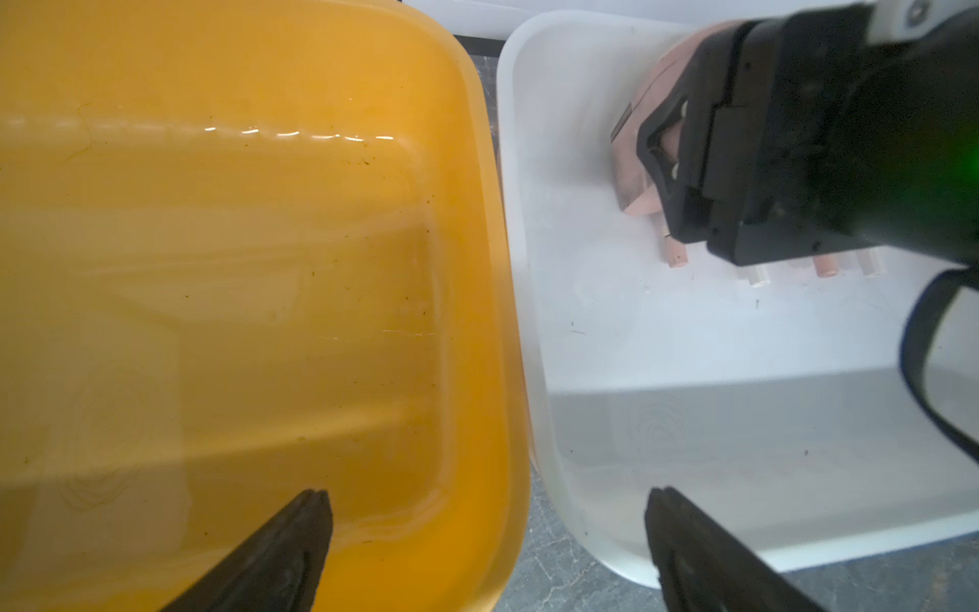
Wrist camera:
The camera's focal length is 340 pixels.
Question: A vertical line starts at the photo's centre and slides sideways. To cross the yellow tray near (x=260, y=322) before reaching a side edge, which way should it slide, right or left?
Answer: Left.

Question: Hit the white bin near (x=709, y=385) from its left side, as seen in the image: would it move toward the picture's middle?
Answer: No.

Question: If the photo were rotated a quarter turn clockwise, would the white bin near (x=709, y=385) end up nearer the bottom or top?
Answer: Bottom.

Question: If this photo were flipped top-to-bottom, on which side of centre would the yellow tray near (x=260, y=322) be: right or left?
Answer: Left.

